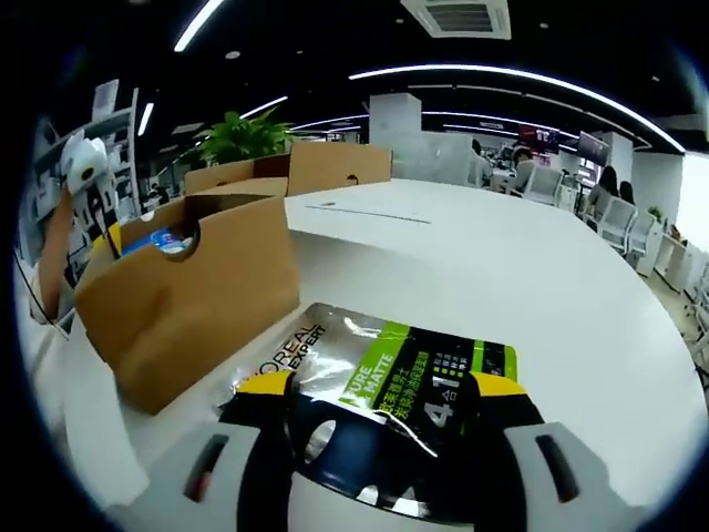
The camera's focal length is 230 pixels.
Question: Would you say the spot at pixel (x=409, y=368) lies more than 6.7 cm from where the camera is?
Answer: yes

